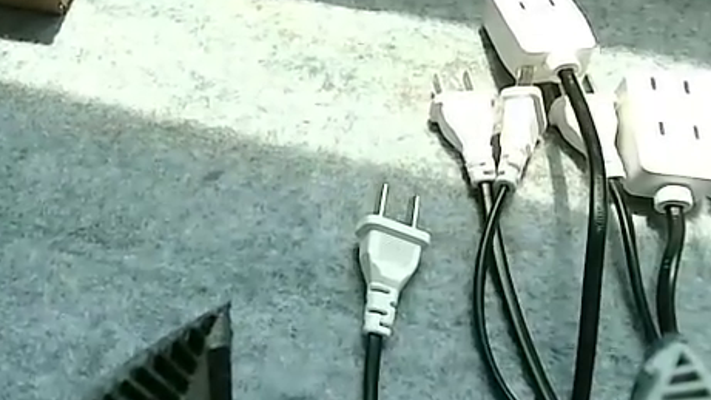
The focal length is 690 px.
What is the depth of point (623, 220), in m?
0.237
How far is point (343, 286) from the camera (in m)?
0.232
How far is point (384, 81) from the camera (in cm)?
28.3
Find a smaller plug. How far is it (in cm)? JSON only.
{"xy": [461, 113], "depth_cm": 26.0}
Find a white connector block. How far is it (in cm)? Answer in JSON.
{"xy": [667, 127], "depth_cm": 24.6}
